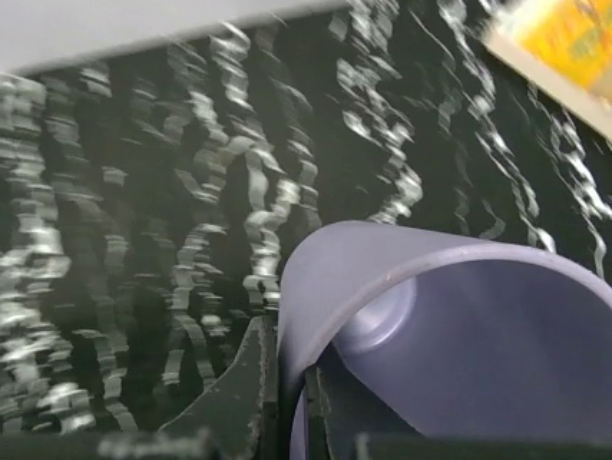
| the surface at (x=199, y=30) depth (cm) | 56 |
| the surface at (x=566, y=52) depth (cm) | 51 |
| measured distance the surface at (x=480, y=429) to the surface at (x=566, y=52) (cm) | 44 |
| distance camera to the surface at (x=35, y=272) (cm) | 48 |
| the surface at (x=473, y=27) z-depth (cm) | 55 |
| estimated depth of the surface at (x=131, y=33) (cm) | 54 |
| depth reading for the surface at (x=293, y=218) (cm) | 49 |
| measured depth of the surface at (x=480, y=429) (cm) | 17 |
